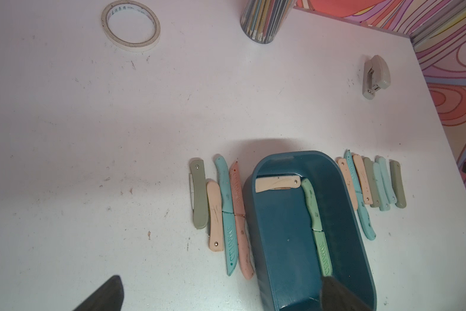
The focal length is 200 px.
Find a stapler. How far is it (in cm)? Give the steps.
Position in the image: (377, 77)
Opposite edges: (375, 92), (378, 55)
Size in pixels = sqrt((378 - 375)^2 + (92 - 55)^2) = 37 px
Real size: about 8.7 cm
Depth = focal length * real size / size in pixels = 200 * 8.7 / 37 = 47.0 cm
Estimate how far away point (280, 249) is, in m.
0.32
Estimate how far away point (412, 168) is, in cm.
46.2
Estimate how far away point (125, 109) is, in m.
0.30
